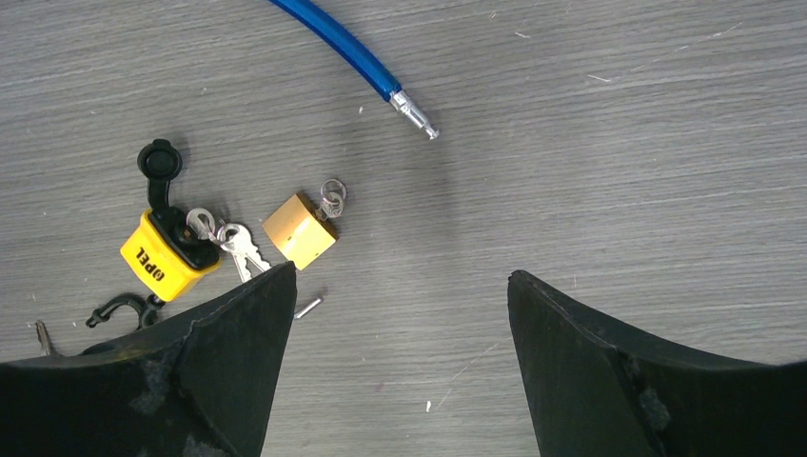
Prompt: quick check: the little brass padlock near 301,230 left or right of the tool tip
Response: left

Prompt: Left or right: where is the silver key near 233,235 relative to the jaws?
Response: left

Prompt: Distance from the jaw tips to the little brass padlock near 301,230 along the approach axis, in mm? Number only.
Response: 71

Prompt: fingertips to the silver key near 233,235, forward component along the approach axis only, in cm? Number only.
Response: 7.8

